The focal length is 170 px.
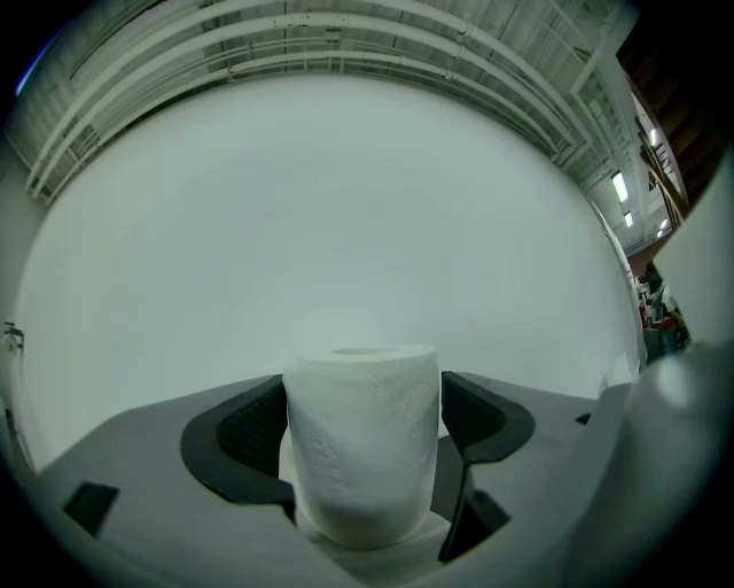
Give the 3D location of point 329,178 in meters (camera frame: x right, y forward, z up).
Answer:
(-0.054, 0.217, 0.163)

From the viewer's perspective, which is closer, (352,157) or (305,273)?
(305,273)

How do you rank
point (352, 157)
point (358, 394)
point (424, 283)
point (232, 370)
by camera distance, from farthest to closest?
point (352, 157), point (424, 283), point (232, 370), point (358, 394)

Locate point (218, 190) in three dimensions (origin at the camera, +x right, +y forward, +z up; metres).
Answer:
(-0.221, 0.186, 0.153)

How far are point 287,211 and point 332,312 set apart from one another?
137mm

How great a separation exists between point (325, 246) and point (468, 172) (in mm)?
351

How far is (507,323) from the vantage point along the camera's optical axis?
0.195 metres

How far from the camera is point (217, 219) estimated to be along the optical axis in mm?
172

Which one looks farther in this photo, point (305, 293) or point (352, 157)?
point (352, 157)

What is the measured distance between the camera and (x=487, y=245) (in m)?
0.231

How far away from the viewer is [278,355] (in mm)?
142

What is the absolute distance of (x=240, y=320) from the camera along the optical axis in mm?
145

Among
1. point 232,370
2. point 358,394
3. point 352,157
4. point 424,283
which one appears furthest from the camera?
point 352,157

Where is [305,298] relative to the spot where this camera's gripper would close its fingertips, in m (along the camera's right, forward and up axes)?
(-0.068, 0.052, 0.049)

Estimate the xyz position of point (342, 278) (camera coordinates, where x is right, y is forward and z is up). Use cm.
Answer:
(-2.6, 17.4, 1.5)

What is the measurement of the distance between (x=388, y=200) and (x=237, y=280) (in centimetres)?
20.9

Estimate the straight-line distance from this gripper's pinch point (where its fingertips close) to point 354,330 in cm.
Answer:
5.8

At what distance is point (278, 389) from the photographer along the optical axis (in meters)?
0.091

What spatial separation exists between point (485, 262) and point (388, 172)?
0.201 metres

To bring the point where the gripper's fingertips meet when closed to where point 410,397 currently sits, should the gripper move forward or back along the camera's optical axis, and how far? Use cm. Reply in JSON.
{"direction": "back", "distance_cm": 2.4}

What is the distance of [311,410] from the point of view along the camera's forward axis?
0.088m

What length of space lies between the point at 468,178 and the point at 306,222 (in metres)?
0.329

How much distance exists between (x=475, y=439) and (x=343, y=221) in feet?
0.742

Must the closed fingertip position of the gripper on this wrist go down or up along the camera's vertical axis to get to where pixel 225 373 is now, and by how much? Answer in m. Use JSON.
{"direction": "down", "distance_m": 0.023}

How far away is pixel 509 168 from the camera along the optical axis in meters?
0.378

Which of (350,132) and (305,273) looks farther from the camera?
(350,132)

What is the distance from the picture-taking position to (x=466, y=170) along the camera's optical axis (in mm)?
296
